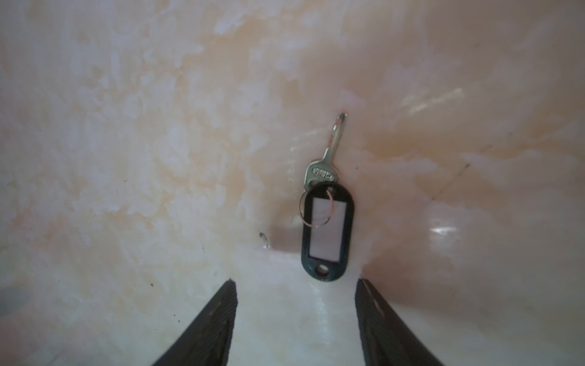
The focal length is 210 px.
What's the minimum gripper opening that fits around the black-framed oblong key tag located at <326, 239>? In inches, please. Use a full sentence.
The black-framed oblong key tag located at <326, 239> is roughly 0.9 in across.

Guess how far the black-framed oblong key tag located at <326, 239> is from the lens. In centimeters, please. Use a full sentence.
Looking through the camera, the black-framed oblong key tag located at <326, 239> is about 9.7 cm away.

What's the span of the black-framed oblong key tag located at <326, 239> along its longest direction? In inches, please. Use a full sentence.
In the real world, the longest dimension of the black-framed oblong key tag located at <326, 239> is about 1.9 in.

